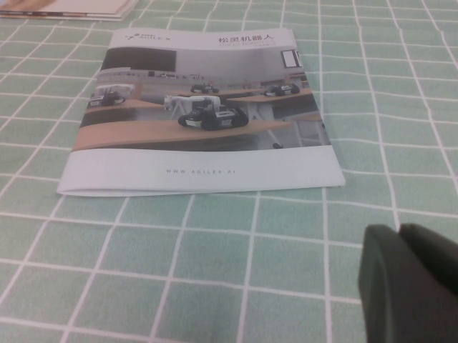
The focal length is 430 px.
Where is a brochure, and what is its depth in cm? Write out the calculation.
Location: (195, 112)
Edges: (85, 113), (317, 107)
Apparent size = sqrt((317 - 85)^2 + (113 - 107)^2) = 232 px
Physical size ≈ 20.5 cm
Depth = focal length * physical size / apparent size = 430 * 20.5 / 232 = 38.0 cm
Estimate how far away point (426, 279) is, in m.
0.07
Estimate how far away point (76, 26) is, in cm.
54.4
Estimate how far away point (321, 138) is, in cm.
35.3
